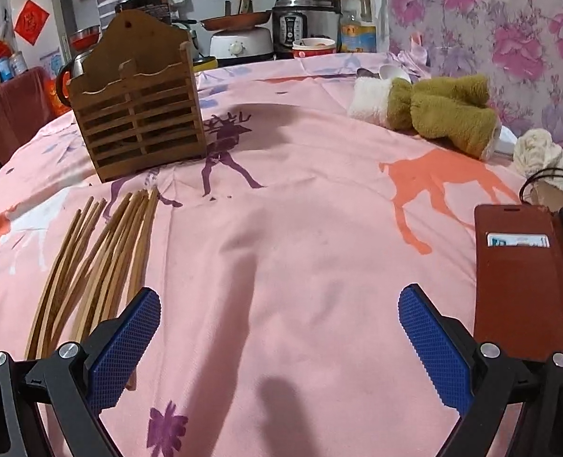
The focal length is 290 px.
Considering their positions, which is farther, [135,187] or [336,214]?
[135,187]

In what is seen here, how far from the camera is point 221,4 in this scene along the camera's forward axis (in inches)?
73.35

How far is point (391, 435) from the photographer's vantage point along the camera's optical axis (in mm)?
109

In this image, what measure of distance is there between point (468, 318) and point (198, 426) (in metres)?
0.166

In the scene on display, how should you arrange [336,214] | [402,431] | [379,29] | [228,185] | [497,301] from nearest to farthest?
1. [402,431]
2. [497,301]
3. [336,214]
4. [228,185]
5. [379,29]

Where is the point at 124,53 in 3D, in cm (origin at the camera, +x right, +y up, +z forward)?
(-19.3, 20.8, 26.8)

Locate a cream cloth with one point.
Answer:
(554, 159)

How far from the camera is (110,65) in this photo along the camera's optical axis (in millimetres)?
270

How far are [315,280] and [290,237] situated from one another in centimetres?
4.2

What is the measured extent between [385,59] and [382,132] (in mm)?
444

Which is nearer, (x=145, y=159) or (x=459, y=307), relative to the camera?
(x=459, y=307)

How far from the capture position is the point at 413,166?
0.263m

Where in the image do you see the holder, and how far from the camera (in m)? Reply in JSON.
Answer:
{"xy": [138, 106], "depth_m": 0.272}

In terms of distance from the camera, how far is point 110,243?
22.5 centimetres

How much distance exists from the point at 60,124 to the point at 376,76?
770 millimetres

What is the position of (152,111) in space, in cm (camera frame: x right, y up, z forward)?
(-14.2, 12.6, 27.8)

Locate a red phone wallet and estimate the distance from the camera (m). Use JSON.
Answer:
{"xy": [522, 281], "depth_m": 0.142}

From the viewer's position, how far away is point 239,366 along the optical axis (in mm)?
147

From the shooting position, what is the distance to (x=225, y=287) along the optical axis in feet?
0.599

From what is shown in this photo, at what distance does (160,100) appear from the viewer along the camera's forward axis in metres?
0.276

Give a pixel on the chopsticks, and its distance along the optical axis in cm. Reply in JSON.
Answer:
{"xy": [100, 258], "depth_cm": 21.5}
